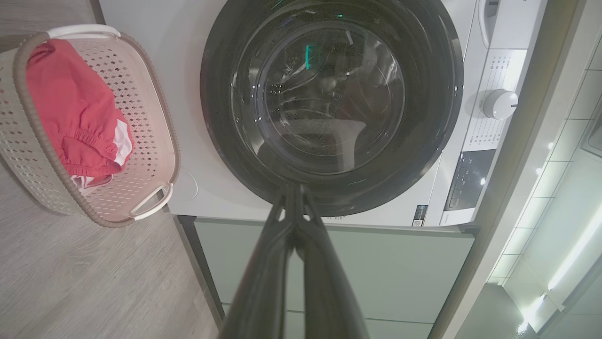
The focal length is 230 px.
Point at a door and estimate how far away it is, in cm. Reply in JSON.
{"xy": [329, 99], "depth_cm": 50.1}
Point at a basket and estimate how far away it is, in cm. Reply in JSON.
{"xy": [155, 137], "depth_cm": 50.8}
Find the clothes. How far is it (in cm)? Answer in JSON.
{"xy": [71, 113], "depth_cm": 34.8}
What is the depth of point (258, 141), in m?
0.517
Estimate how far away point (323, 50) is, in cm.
45.8
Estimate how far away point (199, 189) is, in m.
0.624
